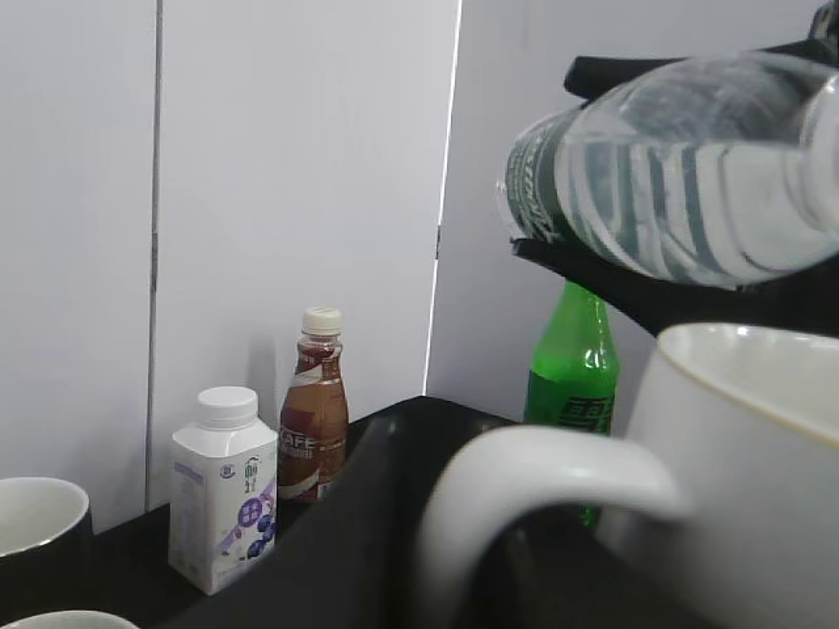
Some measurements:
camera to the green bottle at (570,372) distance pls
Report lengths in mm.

About 445mm from the camera.

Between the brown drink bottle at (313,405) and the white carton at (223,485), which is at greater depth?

That would be the brown drink bottle.

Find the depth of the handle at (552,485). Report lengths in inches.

The depth is 3.1in.

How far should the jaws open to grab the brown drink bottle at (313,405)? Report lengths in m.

Approximately 0.053m.

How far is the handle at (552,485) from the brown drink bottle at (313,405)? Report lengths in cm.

roughly 46.8cm

